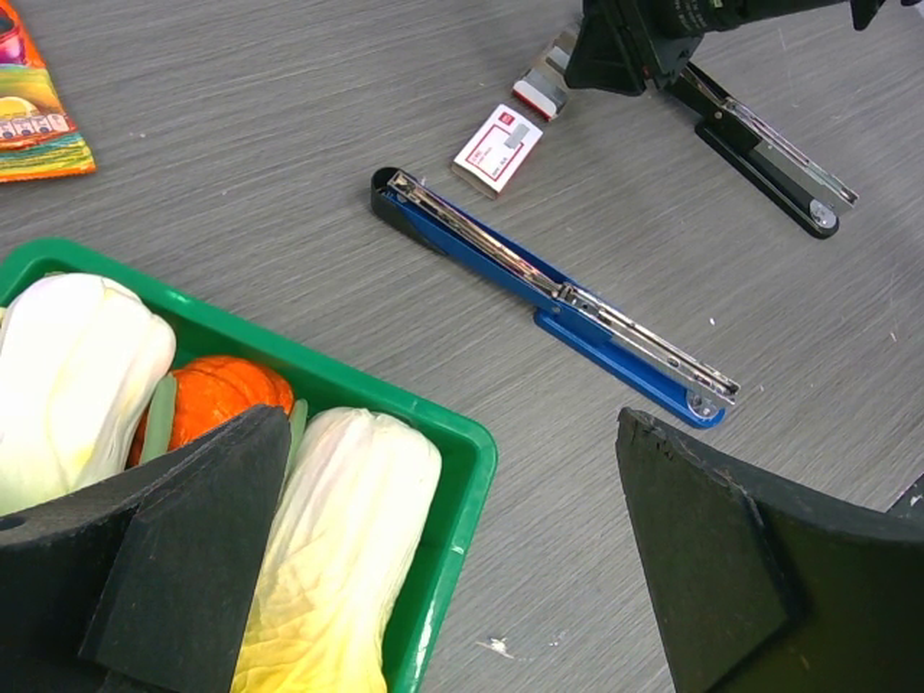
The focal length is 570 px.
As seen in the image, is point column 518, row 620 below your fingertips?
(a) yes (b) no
a
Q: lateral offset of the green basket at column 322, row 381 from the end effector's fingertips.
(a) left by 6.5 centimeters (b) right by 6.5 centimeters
a
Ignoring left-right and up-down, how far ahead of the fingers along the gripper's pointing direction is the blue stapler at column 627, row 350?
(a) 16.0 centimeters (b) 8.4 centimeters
a
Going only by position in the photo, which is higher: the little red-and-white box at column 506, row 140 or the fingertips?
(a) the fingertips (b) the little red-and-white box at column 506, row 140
b
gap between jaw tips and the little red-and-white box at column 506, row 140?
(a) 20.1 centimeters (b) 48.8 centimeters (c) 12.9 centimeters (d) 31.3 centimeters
d
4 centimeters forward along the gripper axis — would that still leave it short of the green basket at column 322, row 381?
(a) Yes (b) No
a
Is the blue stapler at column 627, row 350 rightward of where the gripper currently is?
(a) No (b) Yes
b
